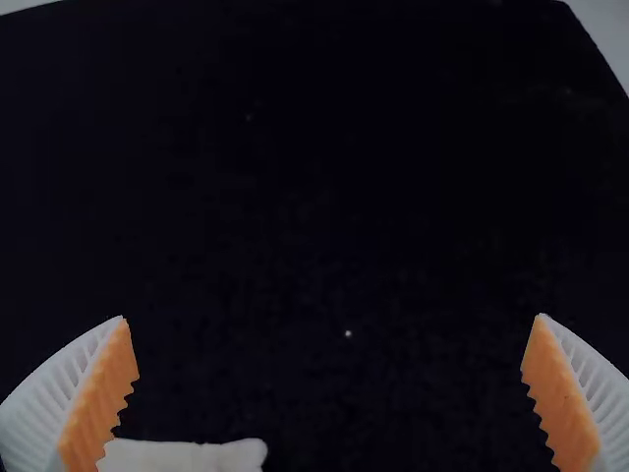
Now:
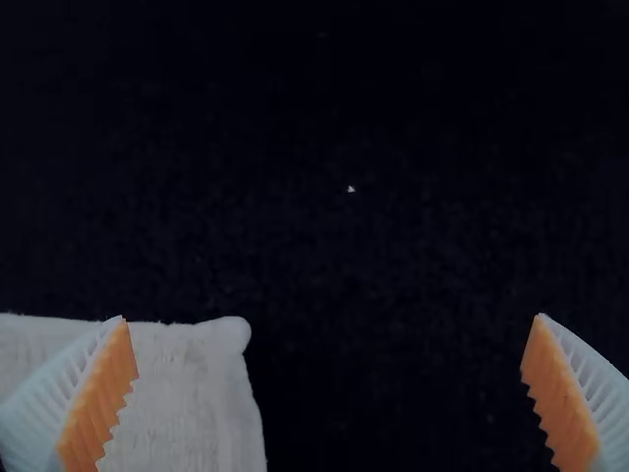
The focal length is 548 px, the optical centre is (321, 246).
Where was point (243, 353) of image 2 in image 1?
[261, 466]
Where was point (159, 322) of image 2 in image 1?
[194, 442]
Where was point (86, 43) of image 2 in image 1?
[114, 198]
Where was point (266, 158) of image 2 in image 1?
[277, 308]
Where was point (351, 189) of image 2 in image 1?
[348, 333]
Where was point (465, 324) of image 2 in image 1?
[447, 436]
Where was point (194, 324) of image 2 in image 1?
[221, 444]
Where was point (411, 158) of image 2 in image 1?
[400, 301]
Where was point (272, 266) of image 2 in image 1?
[285, 398]
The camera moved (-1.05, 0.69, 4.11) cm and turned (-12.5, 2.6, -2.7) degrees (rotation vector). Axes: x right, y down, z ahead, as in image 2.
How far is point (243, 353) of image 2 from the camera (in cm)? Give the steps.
Match in image 1: (261, 466)
Lens distortion: too large to triangulate
Depth by eye ≈ 17.4 cm
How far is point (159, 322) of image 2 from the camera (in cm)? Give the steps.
Match in image 1: (194, 442)
Lens distortion: too large to triangulate
Depth by eye ≈ 18.2 cm
